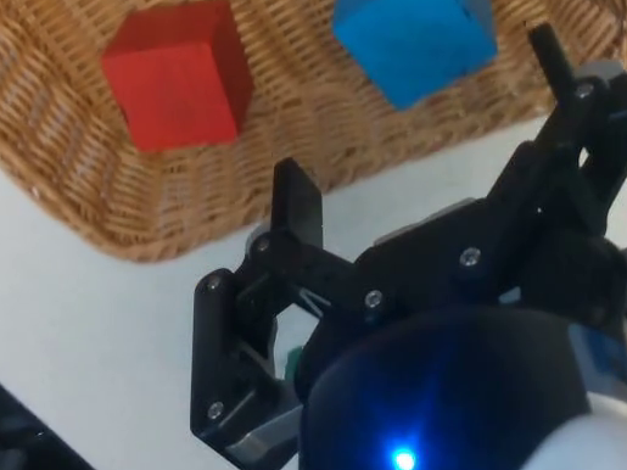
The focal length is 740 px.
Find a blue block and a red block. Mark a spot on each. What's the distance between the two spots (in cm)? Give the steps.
Blue block: pixel (413, 16), depth: about 28.7 cm
Red block: pixel (174, 61), depth: about 31.3 cm
Offset in the image plane: about 9.8 cm
Depth offset = 31.3 - 28.7 = 2.6 cm
Distance = sqrt(offset in the image plane^2 + depth offset^2) = sqrt(9.8^2 + 2.6^2) = 10.1 cm
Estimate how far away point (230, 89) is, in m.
0.330
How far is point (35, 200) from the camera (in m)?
0.371
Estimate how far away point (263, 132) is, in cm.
38.1
